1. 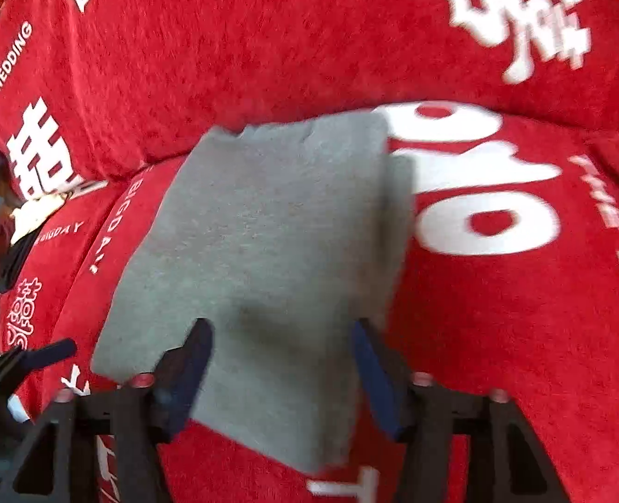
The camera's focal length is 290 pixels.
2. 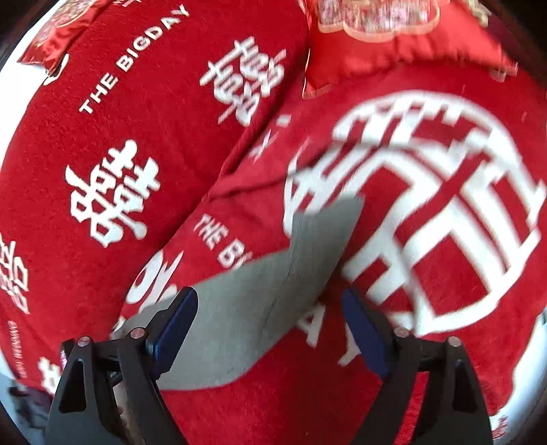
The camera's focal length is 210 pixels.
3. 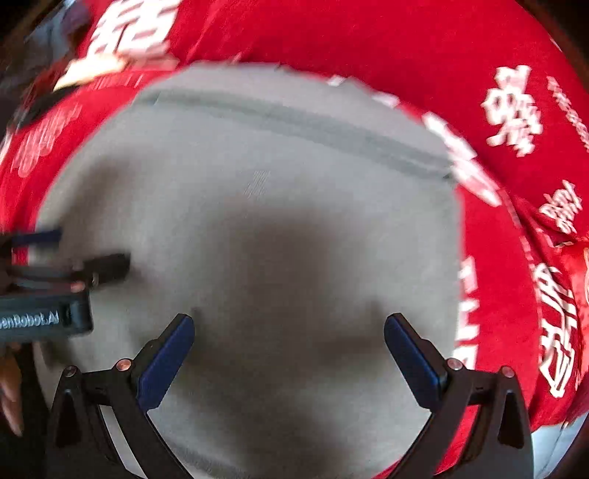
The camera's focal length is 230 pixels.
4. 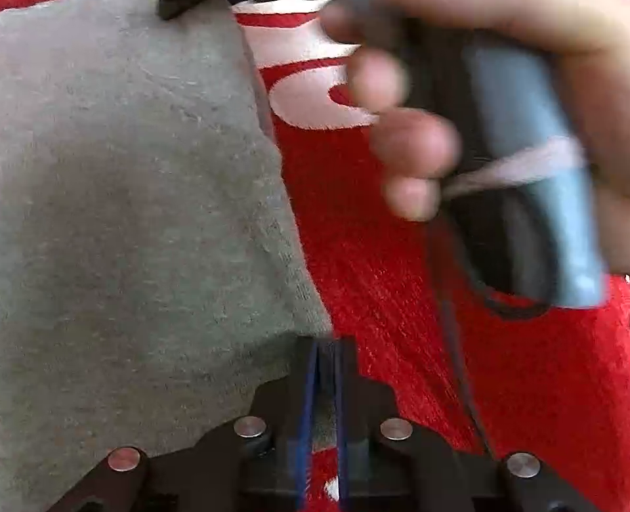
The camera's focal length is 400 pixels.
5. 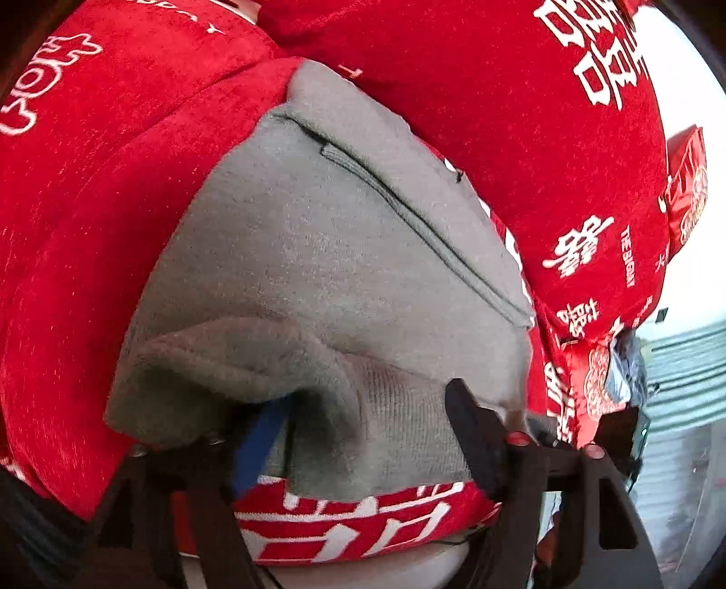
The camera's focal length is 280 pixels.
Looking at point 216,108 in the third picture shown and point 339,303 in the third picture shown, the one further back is point 216,108 in the third picture shown.
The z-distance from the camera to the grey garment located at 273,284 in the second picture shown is 21.0 centimetres.
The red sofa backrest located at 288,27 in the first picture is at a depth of 19.5 centimetres.
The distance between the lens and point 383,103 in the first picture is 25.2 centimetres.
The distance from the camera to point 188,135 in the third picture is 15.8 centimetres.
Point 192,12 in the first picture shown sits 18.6 centimetres from the camera.
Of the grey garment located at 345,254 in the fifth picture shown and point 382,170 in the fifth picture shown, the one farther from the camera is point 382,170 in the fifth picture shown.
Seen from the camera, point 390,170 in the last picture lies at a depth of 20.5 centimetres.
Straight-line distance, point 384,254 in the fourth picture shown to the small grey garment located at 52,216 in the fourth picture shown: 15.1 centimetres.
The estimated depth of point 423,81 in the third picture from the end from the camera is 25.3 centimetres.
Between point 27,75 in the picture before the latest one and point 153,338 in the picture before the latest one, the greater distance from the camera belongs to point 27,75 in the picture before the latest one.
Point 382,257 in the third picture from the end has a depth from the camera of 13.4 centimetres.
